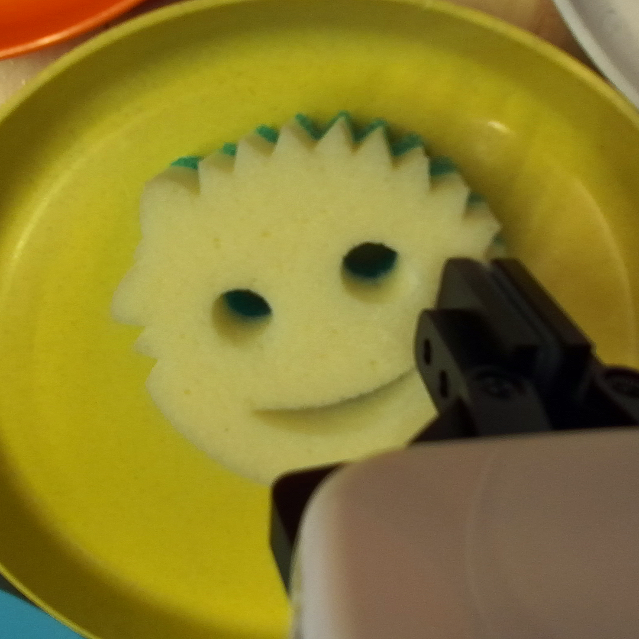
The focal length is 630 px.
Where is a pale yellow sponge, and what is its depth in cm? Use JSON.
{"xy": [305, 231], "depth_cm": 15.3}
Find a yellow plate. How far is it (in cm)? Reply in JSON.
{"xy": [104, 513], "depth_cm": 24.6}
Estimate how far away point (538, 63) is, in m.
0.148
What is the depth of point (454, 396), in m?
0.122
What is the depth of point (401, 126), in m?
0.173
